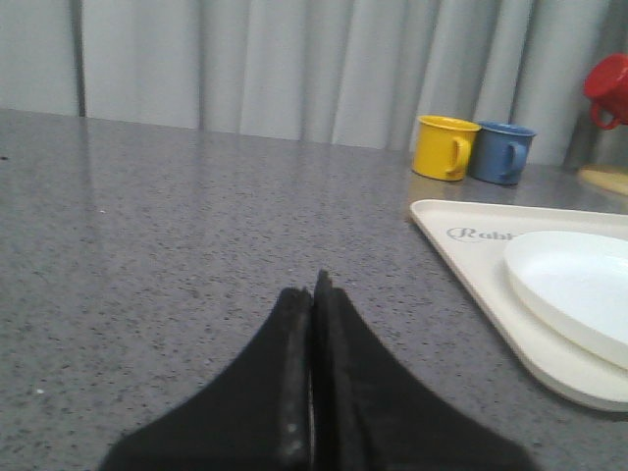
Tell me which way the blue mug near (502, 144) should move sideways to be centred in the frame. left
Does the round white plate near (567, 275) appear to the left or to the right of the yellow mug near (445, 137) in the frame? right
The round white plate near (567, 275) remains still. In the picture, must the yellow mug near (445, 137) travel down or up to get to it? down
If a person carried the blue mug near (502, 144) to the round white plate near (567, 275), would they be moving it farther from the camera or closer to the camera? closer
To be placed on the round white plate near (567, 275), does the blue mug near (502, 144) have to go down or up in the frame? down
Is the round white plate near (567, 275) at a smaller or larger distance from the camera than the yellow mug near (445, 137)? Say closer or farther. closer
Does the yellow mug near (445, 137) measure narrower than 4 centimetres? nope
